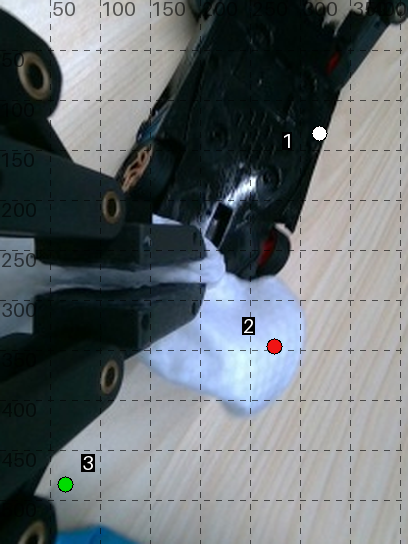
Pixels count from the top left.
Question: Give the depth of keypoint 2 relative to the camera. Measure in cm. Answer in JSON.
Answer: {"result_cm": 10.1}

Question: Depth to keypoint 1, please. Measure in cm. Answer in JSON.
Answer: {"result_cm": 15.2}

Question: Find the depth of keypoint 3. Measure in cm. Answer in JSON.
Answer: {"result_cm": 13.3}

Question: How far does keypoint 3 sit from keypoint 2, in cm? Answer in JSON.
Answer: {"result_cm": 8.6}

